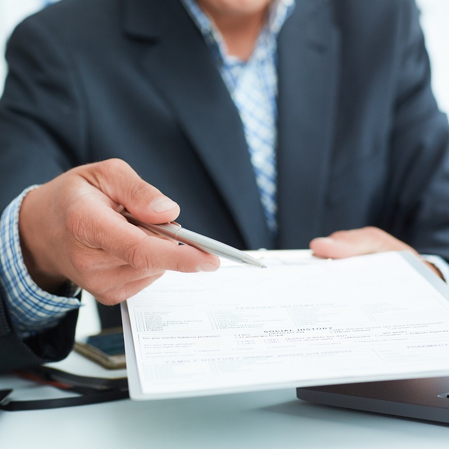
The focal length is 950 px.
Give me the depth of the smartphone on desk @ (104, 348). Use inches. approximately 28 inches
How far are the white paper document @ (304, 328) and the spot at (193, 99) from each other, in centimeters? approximately 39 centimeters
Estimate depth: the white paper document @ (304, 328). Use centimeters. approximately 54 centimeters
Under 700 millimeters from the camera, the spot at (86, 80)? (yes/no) no
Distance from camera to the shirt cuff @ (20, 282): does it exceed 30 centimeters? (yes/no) yes
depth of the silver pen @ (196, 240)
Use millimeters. approximately 538 millimeters
